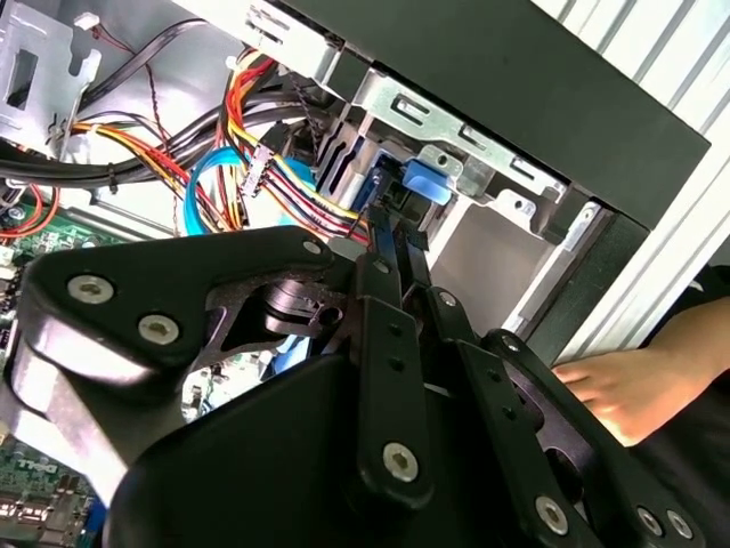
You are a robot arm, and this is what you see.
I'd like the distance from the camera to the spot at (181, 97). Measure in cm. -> 27.3 cm
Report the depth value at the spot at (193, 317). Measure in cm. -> 7.4 cm
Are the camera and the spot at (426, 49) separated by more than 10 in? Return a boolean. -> false
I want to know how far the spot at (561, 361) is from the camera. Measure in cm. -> 43.2 cm
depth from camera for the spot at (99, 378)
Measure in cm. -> 6.6 cm
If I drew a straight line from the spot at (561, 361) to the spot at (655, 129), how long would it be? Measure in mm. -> 322 mm
